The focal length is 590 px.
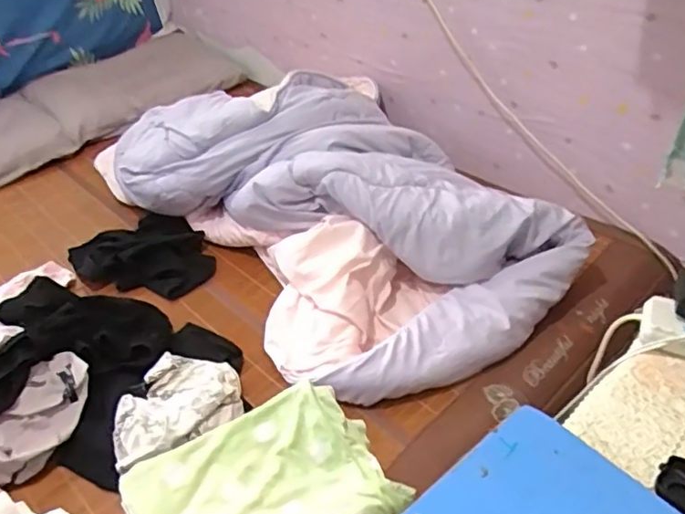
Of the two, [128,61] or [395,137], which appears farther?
[128,61]

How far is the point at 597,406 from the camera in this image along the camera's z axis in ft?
2.333

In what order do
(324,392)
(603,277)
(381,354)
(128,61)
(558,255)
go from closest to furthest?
(324,392) < (381,354) < (558,255) < (603,277) < (128,61)

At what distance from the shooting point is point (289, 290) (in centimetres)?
123.5

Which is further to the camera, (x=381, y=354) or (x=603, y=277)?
(x=603, y=277)

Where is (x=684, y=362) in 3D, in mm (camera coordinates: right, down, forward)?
(409, 127, 746)

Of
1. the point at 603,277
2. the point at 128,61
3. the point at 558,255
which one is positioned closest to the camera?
the point at 558,255

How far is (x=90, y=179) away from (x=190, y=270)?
0.579m

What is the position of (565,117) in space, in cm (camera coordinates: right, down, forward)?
(51.6, -32.5, 142.8)

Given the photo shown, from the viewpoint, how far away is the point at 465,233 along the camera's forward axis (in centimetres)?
116.9

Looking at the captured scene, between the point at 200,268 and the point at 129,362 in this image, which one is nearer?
the point at 129,362

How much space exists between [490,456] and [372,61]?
1.421 m

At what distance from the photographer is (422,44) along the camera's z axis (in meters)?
1.626

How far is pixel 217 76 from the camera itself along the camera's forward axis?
209.7cm

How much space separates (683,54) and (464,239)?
0.544 metres

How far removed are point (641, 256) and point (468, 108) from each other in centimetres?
56.4

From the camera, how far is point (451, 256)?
1193mm

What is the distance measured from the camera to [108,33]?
209.2 centimetres

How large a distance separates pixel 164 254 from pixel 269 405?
69.6 centimetres

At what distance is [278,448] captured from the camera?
2.679ft

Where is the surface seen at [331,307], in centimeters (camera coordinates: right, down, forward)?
(-2.2, 9.7, 113.8)

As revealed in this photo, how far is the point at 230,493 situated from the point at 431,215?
2.159 ft

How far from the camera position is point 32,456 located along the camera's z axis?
0.970m
